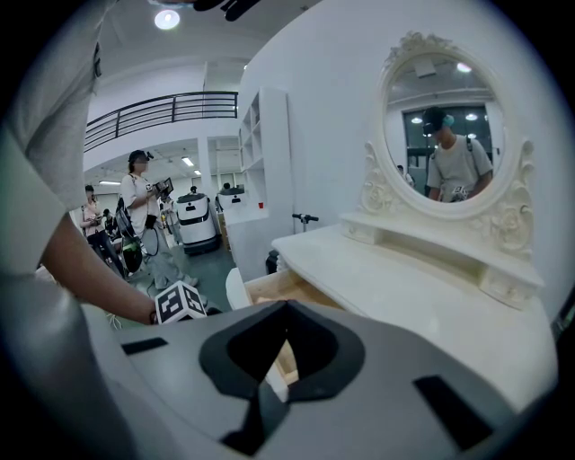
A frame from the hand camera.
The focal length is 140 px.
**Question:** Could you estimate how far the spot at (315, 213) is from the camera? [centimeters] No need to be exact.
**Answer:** 94 centimeters

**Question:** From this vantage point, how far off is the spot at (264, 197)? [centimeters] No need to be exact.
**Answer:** 163 centimeters

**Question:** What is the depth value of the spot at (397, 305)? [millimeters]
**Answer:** 213 millimeters

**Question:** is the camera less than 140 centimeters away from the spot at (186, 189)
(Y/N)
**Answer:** N

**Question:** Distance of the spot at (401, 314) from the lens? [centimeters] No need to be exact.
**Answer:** 19 centimeters

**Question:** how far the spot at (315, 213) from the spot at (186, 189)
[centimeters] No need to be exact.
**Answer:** 417 centimeters

